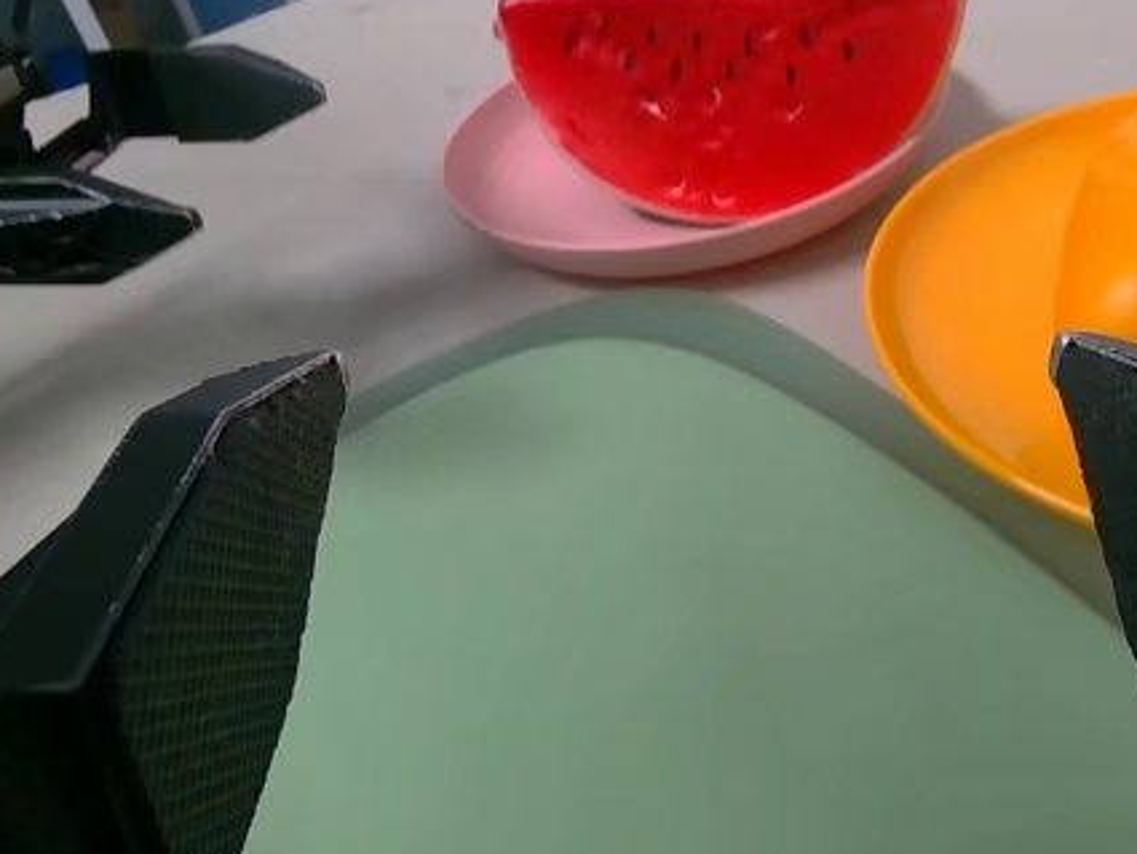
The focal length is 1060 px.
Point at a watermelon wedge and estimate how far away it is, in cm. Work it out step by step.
Location: (712, 100)
Edges: (536, 114), (943, 77)
Span in pixels = √((943 - 536)² + (114 - 77)²) = 409 px
Real span ≈ 13.3 cm
Distance from the camera = focal length × real span / span in pixels = 1060 × 13.3 / 409 = 34.5 cm
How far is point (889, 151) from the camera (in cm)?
32.7
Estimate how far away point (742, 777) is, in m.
0.202
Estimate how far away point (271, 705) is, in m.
0.080
